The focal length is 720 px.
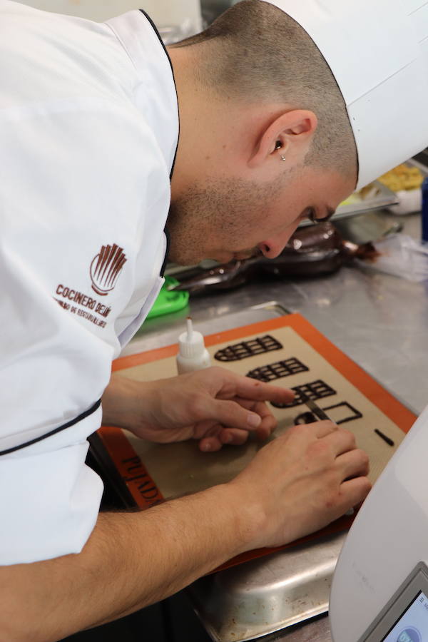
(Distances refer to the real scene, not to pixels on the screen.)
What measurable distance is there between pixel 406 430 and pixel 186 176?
450 millimetres

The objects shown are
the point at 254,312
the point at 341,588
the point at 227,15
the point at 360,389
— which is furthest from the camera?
the point at 254,312

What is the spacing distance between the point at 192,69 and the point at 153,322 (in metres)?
0.58

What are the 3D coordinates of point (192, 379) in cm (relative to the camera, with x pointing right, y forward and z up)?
(-3, 102, -8)

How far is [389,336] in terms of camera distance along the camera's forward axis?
1210 mm

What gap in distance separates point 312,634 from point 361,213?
0.98 metres

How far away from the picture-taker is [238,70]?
31.6 inches

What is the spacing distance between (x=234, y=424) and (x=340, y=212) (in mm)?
665

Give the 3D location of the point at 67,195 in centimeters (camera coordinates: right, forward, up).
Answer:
(-13, 63, 11)

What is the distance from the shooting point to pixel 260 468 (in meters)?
0.86

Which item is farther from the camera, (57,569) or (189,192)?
(189,192)

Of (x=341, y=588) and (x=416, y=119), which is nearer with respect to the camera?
(x=341, y=588)

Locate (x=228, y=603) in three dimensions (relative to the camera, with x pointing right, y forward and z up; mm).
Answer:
(15, 751, -295)

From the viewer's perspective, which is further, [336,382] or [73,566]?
[336,382]

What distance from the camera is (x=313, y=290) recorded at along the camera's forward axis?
1369mm

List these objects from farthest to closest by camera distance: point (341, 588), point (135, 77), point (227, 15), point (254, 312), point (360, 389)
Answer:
point (254, 312) → point (360, 389) → point (227, 15) → point (135, 77) → point (341, 588)

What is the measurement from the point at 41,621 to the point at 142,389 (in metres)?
0.44

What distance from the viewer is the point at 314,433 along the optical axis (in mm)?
912

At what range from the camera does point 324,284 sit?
138 centimetres

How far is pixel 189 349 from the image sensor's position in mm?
1075

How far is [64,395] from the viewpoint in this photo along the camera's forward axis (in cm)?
65

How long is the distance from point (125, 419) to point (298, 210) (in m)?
0.38

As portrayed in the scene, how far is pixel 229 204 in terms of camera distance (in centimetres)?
88
